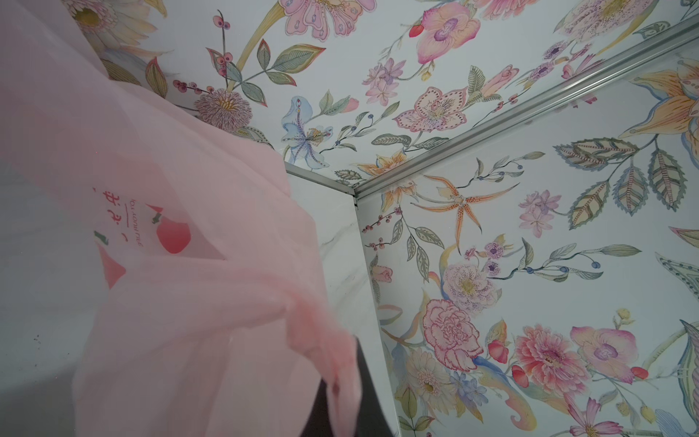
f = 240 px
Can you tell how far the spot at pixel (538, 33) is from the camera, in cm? Looks like 41.0 cm.
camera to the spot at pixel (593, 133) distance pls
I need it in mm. Roughly 506 mm from the viewpoint.
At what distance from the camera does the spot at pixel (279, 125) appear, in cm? Roughly 50.2 cm from the viewpoint.
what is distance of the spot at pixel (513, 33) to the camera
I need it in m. Approximately 0.402 m.
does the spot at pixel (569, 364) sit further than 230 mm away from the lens yes
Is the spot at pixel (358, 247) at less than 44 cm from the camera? no
